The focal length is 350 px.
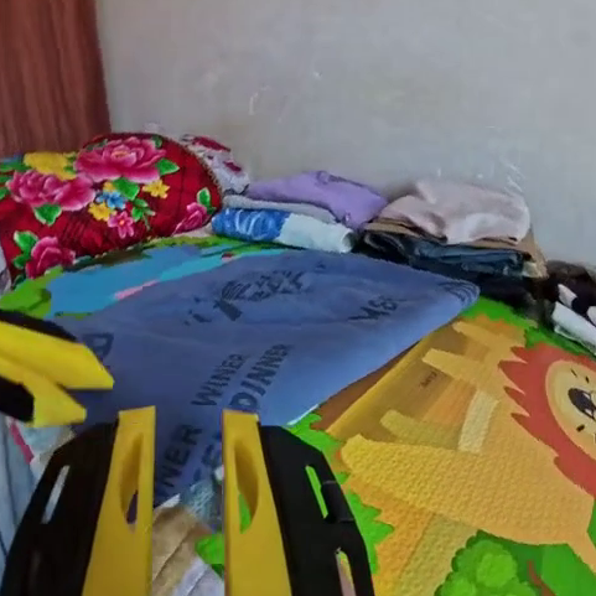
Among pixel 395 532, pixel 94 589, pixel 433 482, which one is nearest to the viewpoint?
pixel 94 589

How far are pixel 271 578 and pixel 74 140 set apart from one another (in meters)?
1.756

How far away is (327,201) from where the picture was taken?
82.4cm

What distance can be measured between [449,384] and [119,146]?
1113 millimetres

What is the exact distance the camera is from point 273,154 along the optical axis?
3.861 ft

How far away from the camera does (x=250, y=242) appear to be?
0.877 metres

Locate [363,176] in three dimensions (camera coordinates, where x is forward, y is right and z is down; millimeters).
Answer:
(1050, 201, -356)

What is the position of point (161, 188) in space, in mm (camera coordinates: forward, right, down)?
(934, -352, -320)

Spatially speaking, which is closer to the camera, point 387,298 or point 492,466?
point 492,466

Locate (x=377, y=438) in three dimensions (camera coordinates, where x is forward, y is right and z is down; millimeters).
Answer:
(263, 67, 103)

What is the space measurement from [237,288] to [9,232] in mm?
536

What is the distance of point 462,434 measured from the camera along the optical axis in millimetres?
277

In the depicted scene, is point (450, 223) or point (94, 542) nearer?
point (94, 542)

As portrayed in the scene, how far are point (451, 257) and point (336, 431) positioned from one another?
0.473 metres

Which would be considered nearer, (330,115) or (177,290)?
(177,290)

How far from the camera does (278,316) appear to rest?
42.4 cm

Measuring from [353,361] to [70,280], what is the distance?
0.576 metres

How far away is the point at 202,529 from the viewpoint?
189mm

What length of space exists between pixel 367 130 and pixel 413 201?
1.120ft

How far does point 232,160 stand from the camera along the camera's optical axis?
1.163 meters

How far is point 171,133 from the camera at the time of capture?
121.7 centimetres

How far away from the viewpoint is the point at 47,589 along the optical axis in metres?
0.037

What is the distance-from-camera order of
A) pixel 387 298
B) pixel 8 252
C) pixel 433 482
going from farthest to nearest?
pixel 8 252 → pixel 387 298 → pixel 433 482
